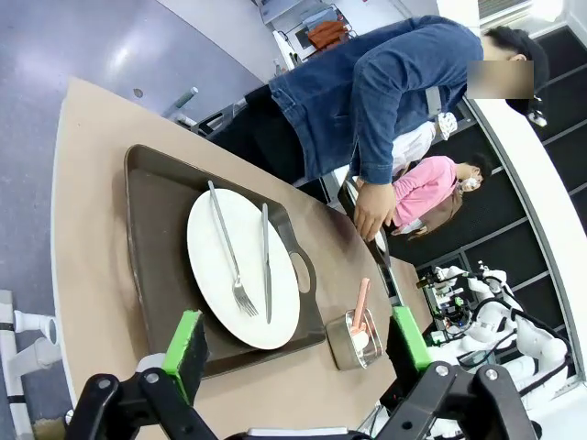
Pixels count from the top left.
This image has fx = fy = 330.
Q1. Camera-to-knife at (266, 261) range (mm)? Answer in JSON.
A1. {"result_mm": 547}

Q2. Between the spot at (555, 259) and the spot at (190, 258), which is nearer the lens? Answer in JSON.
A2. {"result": "spot at (190, 258)"}

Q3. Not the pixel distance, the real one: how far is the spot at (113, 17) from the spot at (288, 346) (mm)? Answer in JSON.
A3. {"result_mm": 2296}

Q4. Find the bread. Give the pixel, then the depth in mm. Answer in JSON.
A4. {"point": null, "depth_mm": null}

